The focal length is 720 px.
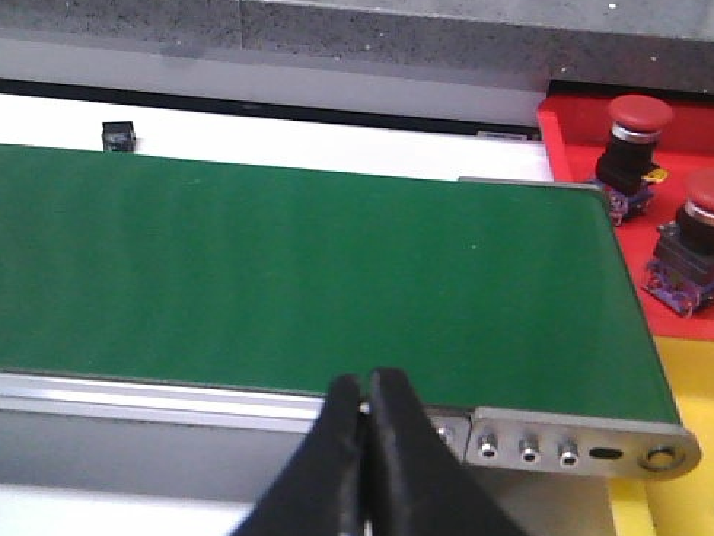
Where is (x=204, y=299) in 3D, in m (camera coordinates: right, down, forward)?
(-0.062, 0.013, 0.295)

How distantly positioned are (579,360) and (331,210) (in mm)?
135

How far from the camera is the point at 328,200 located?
1.157ft

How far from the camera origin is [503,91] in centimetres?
52.1

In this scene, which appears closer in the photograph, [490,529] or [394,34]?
[490,529]

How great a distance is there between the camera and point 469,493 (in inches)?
3.14

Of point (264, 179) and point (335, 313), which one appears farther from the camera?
point (264, 179)

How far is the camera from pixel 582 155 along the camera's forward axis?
0.525m

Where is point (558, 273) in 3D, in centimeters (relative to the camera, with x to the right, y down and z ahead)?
(9.0, 0.2, 31.9)

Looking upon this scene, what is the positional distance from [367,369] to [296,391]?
28 mm

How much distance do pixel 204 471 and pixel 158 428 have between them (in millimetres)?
30

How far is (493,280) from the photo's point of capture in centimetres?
31.3

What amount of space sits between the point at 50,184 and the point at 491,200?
217 millimetres

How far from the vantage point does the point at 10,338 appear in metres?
0.274

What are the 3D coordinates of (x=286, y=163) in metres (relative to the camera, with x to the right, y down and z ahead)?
(-0.050, -0.074, 0.505)

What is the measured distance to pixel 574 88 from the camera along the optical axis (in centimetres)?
51.3

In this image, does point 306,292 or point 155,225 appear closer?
point 306,292

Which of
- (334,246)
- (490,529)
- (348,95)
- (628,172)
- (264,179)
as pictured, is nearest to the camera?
(490,529)

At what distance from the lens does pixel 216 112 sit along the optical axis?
0.561m

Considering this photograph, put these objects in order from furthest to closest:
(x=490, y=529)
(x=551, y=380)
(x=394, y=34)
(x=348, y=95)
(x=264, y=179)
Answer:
(x=348, y=95)
(x=394, y=34)
(x=264, y=179)
(x=551, y=380)
(x=490, y=529)

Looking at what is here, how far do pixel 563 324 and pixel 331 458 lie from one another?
22.5 cm

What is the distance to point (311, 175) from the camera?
0.368m

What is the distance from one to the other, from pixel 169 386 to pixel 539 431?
0.132 m
